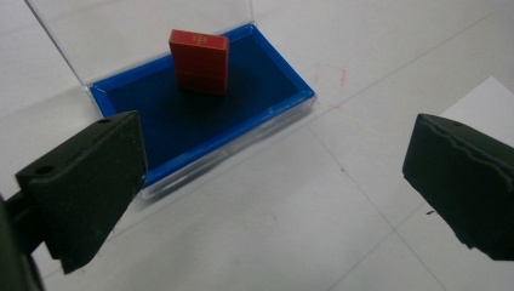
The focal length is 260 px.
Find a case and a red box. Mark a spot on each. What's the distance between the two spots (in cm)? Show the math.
Case: at (200, 114), depth ≈ 17.5 cm
Red box: at (199, 61), depth ≈ 15.5 cm
Offset across the image ≈ 3.0 cm
Depth offset = 17.5 - 15.5 = 2.0 cm
Total distance = sqrt(offset across the image^2 + depth offset^2) = sqrt(3.0^2 + 2.0^2) = 3.6 cm
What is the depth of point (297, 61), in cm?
22.5
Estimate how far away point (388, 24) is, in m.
0.260
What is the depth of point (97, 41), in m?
0.211
